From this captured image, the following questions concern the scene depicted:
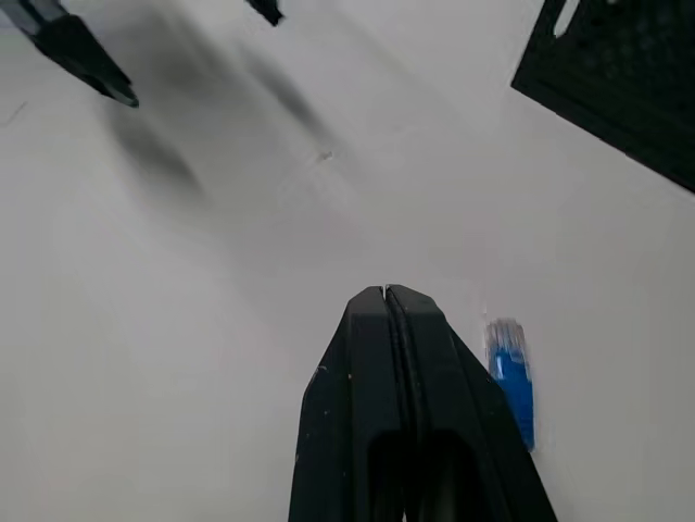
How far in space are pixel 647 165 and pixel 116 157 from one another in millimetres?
253

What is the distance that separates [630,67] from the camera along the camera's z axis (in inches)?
7.69

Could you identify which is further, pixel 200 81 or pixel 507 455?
pixel 200 81

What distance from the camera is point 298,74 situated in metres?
0.23

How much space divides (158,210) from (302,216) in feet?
0.21

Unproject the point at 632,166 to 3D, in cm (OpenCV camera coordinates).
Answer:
(14.0, -4.5, 20.4)

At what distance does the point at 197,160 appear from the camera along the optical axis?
0.655 ft

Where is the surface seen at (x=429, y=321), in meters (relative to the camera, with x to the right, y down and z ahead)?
(0.015, 0.011, 0.074)

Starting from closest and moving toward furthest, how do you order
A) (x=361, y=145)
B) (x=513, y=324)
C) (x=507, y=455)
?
(x=507, y=455) → (x=513, y=324) → (x=361, y=145)

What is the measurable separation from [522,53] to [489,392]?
8.57 inches

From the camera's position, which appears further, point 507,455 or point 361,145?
point 361,145

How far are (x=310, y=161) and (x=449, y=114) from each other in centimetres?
7.7

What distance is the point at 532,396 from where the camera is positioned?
0.469 ft

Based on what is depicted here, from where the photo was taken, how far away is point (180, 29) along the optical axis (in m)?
0.25

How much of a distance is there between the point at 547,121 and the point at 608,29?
4.5cm

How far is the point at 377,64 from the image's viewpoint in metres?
0.23

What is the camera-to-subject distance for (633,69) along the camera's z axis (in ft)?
0.64

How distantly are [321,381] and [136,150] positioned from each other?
177 mm

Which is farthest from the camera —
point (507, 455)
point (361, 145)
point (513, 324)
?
point (361, 145)

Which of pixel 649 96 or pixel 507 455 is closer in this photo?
pixel 507 455

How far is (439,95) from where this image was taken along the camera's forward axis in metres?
0.22

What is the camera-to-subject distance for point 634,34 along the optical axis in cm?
19.0

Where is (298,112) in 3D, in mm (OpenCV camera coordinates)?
(-22, -75, 217)
